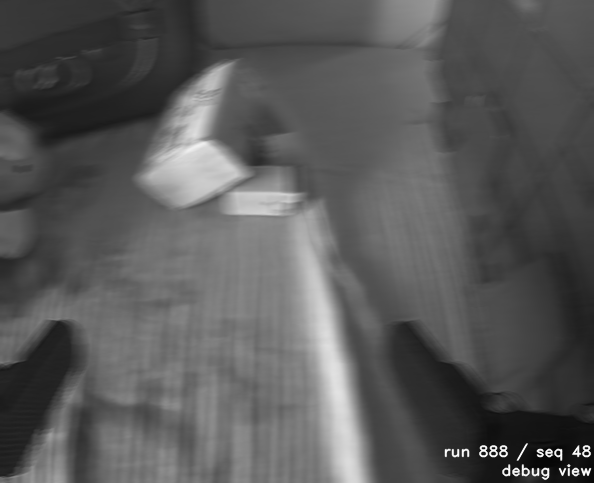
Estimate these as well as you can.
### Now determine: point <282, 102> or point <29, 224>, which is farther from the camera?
Point <282, 102> lies farther out.

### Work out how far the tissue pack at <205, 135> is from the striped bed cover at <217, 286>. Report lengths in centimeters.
About 11.5 cm.

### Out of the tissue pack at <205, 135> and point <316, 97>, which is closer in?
The tissue pack at <205, 135>, it seems.

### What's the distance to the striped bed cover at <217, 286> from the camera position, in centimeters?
The camera is 28.4 cm from the striped bed cover at <217, 286>.

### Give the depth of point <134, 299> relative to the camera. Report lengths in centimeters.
The depth is 26.8 cm.

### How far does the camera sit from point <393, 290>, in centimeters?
29.8 cm or so.

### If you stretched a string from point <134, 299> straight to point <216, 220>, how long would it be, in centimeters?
Somewhere around 9.7 cm.

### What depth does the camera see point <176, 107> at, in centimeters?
Looks like 31.5 cm.

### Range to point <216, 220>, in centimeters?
It's 31.5 cm away.

